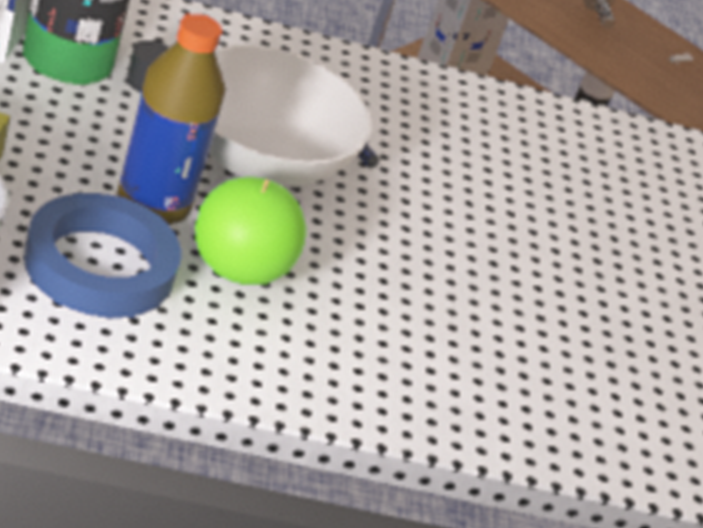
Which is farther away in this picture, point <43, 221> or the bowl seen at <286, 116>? bowl seen at <286, 116>
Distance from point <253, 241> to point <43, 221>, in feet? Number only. 0.5
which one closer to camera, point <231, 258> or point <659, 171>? point <231, 258>
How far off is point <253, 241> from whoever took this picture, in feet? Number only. 4.3
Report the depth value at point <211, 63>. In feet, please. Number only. 4.3
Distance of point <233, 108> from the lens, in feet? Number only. 5.0
